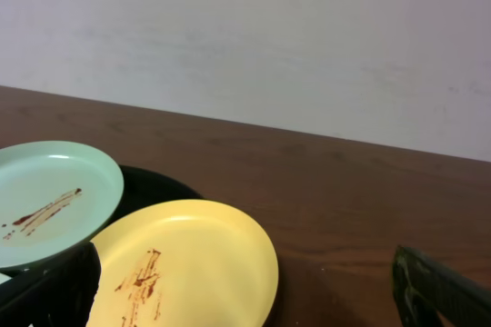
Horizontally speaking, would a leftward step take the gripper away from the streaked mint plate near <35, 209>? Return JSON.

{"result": false}

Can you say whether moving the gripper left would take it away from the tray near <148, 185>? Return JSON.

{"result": false}

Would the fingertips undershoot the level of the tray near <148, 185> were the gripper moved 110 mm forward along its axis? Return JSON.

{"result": true}

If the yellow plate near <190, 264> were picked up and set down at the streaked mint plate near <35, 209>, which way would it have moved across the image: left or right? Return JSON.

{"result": "left"}

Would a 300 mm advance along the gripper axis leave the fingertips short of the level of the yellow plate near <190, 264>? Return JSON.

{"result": false}

